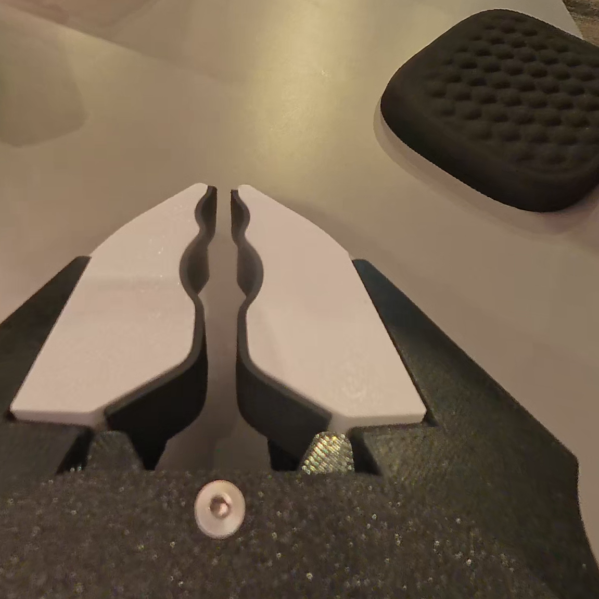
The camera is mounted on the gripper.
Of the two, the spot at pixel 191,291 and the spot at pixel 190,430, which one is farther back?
As for the spot at pixel 191,291 and the spot at pixel 190,430, the farther away is the spot at pixel 190,430.

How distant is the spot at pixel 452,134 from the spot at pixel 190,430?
The segment joining the spot at pixel 190,430 and the spot at pixel 452,134 has a length of 0.201 m.

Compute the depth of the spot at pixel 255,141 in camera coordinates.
From where the picture was taken, the spot at pixel 255,141 is about 0.223 m away.

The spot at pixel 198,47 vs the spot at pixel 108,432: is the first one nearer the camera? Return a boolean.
False

